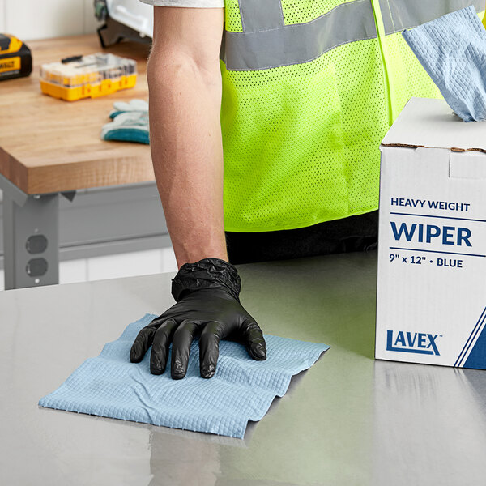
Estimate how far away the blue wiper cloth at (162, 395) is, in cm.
226.3
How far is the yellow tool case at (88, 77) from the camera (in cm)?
407.5
